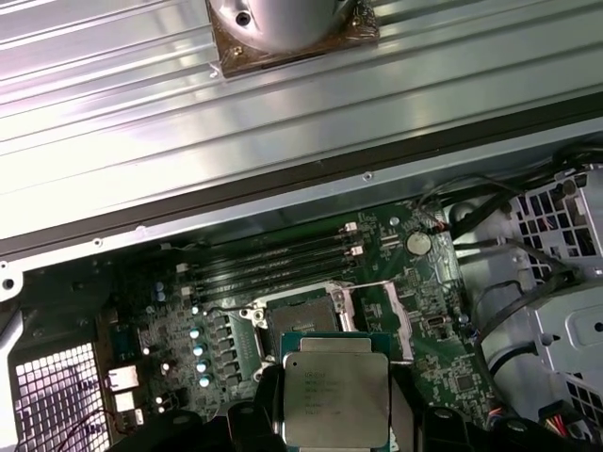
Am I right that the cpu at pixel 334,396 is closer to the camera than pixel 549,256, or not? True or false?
true
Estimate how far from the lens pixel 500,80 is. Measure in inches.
14.0 inches
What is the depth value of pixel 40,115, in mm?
378 millimeters
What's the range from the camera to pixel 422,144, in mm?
182 millimeters
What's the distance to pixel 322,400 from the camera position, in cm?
14.5 centimeters
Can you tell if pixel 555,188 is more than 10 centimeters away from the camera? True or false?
true
